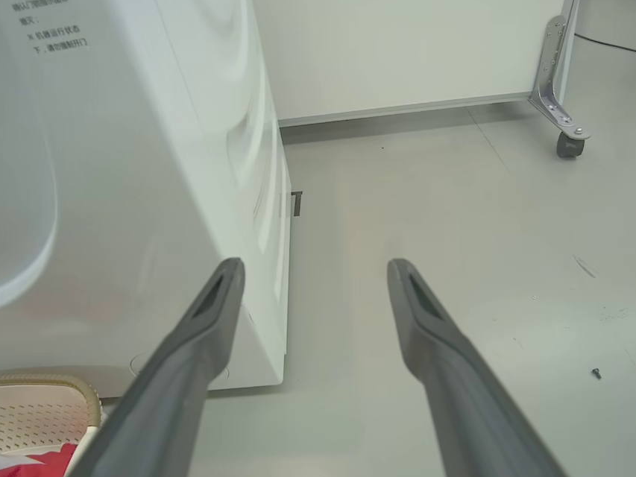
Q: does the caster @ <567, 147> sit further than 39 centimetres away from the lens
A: Yes.
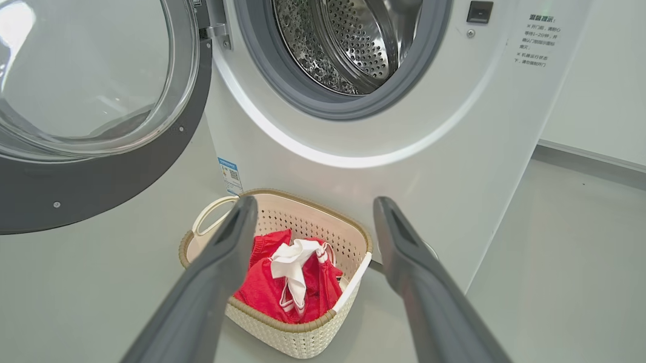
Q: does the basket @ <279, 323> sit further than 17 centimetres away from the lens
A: Yes.
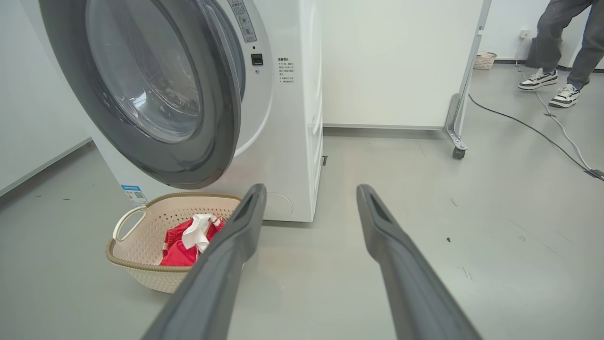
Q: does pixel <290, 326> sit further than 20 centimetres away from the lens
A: Yes.
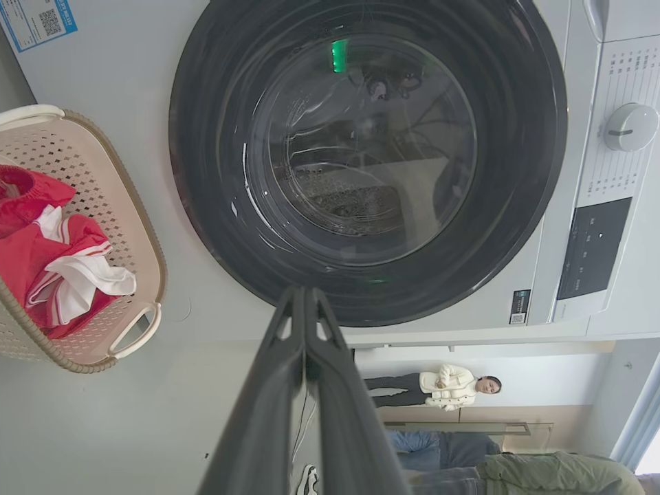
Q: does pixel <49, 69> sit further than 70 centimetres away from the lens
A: No.
